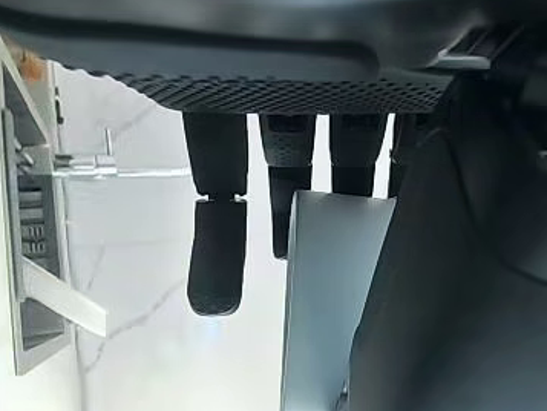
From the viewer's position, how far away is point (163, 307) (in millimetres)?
954

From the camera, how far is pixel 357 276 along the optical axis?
0.137 m

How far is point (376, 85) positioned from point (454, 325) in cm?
5.6

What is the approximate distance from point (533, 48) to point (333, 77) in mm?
26

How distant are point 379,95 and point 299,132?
0.045 meters

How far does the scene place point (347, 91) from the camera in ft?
0.353

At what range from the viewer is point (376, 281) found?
8.2cm

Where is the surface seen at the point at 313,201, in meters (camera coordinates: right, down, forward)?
(0.013, -0.001, 0.145)

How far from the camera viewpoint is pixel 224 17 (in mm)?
55

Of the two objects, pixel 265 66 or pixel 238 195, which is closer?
pixel 265 66

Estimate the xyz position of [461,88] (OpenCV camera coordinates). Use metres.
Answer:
(0.026, -0.016, 0.062)

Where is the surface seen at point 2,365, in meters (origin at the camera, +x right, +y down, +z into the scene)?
(-0.223, 0.133, 0.416)

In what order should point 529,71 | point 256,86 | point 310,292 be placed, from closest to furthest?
point 529,71
point 256,86
point 310,292

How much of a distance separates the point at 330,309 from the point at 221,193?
0.053 metres

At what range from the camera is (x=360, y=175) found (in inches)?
6.37

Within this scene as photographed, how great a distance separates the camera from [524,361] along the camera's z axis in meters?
0.064

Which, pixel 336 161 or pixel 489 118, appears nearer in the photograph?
pixel 489 118

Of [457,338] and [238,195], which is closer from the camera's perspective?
[457,338]

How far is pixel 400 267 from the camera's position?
0.074 metres

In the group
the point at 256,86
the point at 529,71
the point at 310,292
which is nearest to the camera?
the point at 529,71

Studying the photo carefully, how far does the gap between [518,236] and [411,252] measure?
18mm

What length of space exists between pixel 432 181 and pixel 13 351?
0.455 m

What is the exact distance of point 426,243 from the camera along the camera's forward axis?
0.223ft
